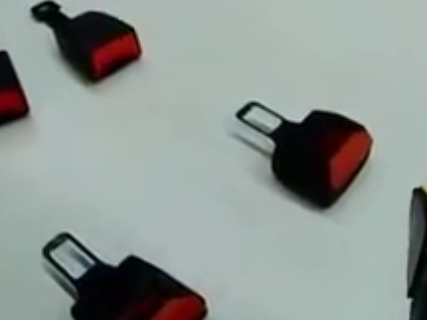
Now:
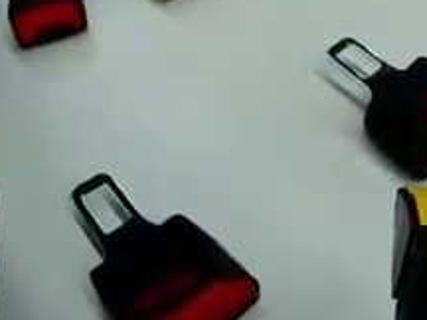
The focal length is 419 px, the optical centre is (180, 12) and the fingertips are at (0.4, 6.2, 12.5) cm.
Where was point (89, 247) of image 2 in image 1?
[63, 293]
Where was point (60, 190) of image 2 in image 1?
[31, 251]
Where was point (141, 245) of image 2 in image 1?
[105, 284]
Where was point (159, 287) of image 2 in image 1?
[128, 309]
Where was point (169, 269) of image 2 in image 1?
[132, 296]
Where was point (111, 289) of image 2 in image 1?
[88, 318]
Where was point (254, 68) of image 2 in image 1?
[175, 134]
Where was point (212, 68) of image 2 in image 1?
[141, 138]
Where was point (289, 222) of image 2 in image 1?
[221, 254]
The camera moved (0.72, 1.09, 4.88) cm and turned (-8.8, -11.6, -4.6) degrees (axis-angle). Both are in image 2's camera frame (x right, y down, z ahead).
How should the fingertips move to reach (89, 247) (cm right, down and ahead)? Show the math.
Match in image 1: (63, 293)
Lens distortion: too large to triangulate
Depth ≈ 16.9 cm
Right of the camera ≈ -4.2 cm
Down from the camera ≈ 11.0 cm
From the fingertips = (right, down, depth) − fingertips = (-4.2, 11.0, 16.9) − (0.4, 6.2, 12.5) = (-4.6, 4.8, 4.4) cm
Would closing now pinch that exact spot? no
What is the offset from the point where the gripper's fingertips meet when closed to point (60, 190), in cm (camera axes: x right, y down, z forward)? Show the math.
Match in image 1: (31, 251)
Lens distortion: too large to triangulate
Depth ≈ 19.5 cm
Right of the camera ≈ -6.2 cm
Down from the camera ≈ 9.2 cm
From the fingertips = (right, down, depth) − fingertips = (-6.2, 9.2, 19.5) − (0.4, 6.2, 12.5) = (-6.6, 3.0, 7.0) cm
Would closing now pinch that exact spot? no
